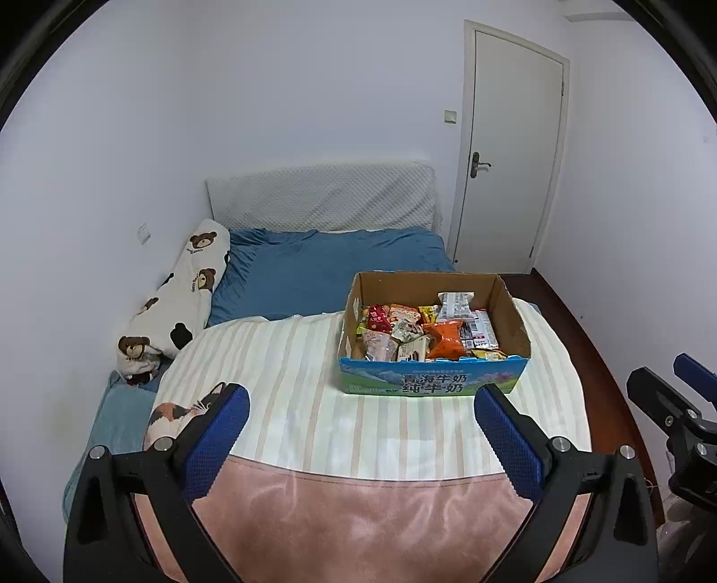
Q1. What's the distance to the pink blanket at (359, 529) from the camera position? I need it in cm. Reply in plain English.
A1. Seen from the camera, the pink blanket at (359, 529) lies at a depth of 28.2 cm.

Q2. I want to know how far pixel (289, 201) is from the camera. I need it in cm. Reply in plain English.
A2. From the lens, pixel (289, 201) is about 158.9 cm away.

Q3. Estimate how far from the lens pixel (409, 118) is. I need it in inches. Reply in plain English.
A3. In camera coordinates, pixel (409, 118) has a depth of 56.6 in.

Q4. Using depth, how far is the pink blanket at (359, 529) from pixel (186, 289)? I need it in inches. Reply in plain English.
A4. The distance of the pink blanket at (359, 529) from pixel (186, 289) is about 44.9 in.

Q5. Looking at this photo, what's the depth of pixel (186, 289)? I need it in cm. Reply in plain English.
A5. The distance between the lens and pixel (186, 289) is 103.8 cm.

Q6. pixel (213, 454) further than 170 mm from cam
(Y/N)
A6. N.

